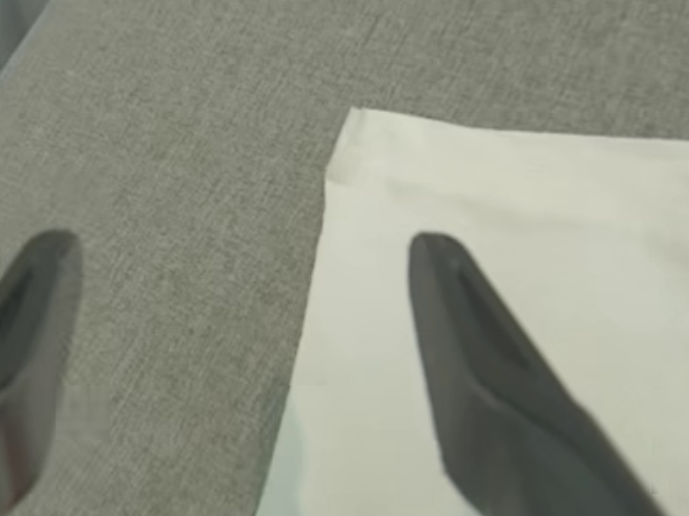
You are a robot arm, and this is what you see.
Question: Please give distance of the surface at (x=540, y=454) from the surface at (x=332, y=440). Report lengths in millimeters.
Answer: roughly 119 millimeters

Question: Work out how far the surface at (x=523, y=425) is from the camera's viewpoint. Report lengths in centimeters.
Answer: roughly 8.2 centimeters

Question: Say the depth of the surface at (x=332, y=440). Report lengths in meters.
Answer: roughly 0.194 meters

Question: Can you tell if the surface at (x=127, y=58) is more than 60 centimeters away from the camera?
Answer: no

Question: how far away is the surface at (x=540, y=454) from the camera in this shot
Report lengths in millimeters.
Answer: roughly 79 millimeters

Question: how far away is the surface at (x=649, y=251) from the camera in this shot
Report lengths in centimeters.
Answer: roughly 19.2 centimeters

